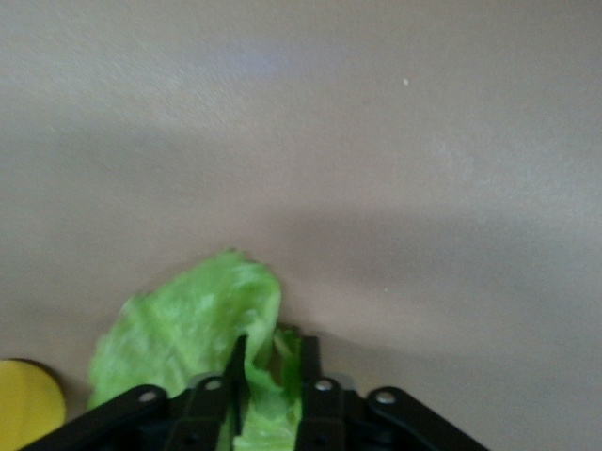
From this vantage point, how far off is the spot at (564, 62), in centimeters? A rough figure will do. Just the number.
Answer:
14
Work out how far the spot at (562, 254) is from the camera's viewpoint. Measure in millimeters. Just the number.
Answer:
156
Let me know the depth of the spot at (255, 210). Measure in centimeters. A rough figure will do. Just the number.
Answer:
15
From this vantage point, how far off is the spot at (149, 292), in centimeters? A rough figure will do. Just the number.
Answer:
16
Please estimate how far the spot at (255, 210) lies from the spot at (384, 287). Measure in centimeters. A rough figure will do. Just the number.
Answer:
6
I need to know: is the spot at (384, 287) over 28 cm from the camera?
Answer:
No
